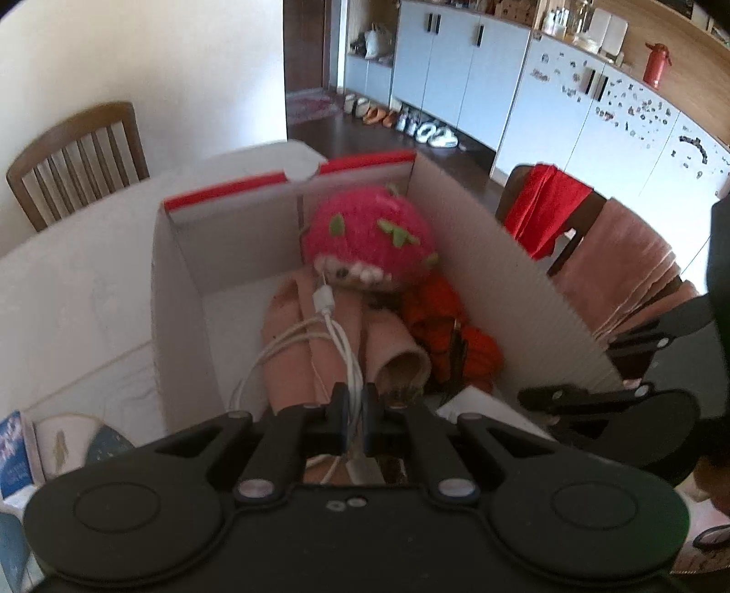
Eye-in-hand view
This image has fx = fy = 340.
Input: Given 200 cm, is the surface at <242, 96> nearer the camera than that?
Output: yes
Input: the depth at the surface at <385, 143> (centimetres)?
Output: ~189.5 cm
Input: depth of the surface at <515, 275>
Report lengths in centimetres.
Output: ~19.5 cm
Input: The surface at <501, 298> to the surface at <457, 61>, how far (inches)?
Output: ~75.2 in
